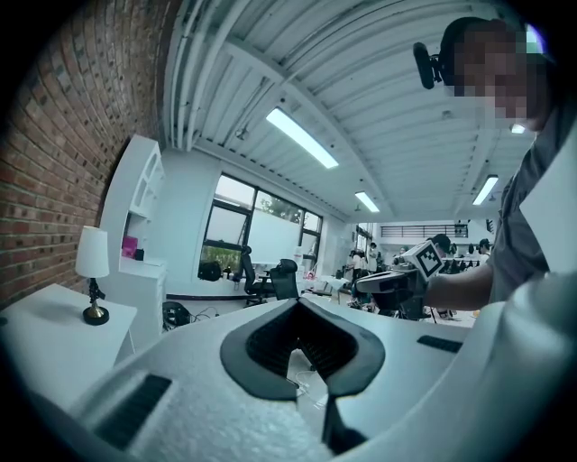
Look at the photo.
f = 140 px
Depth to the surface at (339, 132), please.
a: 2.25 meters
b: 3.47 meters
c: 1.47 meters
c
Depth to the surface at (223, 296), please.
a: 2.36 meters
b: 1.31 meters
a
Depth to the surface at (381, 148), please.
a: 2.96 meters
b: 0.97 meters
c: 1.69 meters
c
